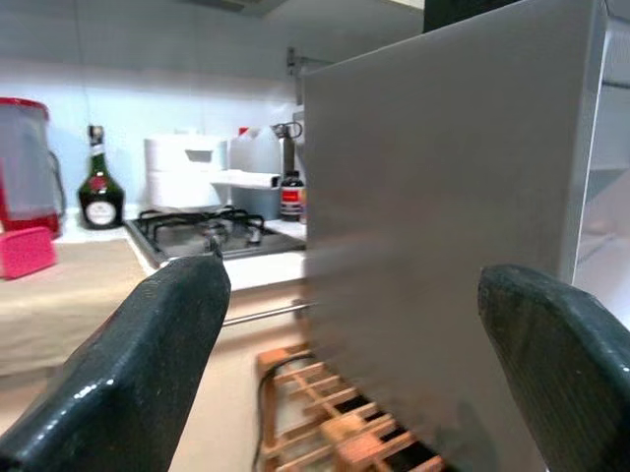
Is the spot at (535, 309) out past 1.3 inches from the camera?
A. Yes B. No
A. Yes
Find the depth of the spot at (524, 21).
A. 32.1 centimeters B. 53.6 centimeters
A. 32.1 centimeters
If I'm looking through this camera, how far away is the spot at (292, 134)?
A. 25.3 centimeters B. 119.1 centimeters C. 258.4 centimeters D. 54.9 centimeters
B. 119.1 centimeters
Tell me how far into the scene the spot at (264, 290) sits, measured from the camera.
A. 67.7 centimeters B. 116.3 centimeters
A. 67.7 centimeters
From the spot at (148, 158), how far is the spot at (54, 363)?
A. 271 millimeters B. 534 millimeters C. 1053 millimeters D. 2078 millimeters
B. 534 millimeters
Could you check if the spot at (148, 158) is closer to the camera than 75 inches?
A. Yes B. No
A. Yes
